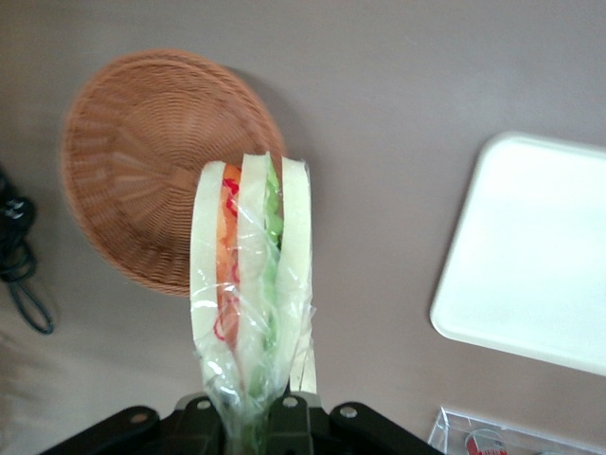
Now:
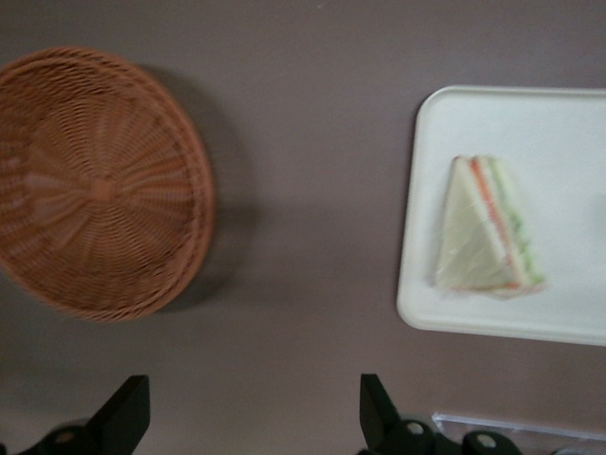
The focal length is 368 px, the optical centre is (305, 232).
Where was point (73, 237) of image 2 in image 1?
[148, 215]
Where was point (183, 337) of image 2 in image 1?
hidden
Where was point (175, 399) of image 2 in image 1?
hidden
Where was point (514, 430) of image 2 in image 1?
[503, 428]
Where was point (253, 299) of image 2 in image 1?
hidden
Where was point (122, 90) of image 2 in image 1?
[218, 93]
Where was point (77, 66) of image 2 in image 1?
[182, 68]
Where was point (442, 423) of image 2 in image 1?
[447, 415]
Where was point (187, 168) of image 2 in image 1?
hidden
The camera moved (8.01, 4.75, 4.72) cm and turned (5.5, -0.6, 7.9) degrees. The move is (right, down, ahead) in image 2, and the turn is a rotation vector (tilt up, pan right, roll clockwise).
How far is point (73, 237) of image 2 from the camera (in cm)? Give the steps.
Same point in image 1: (148, 215)
Lens distortion: small
Without the rotation = (148, 215) rotated by (-5.5, 0.6, -7.9) degrees = (154, 272)
Parallax in x = 154 - 73 = 81 px
Pixels from centre = 154 - 305 = -151 px
Depth = (focal length * move right - pixels from centre * move ahead) / parallax = (368 * 8.01 - (-151) * 4.72) / 81 = (2947.68 - (-712.72)) / 81 = 3660.4 / 81 = 45.2 cm
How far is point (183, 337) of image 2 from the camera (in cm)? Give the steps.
Same point in image 1: hidden, so can't triangulate
Estimated depth: about 47.6 cm
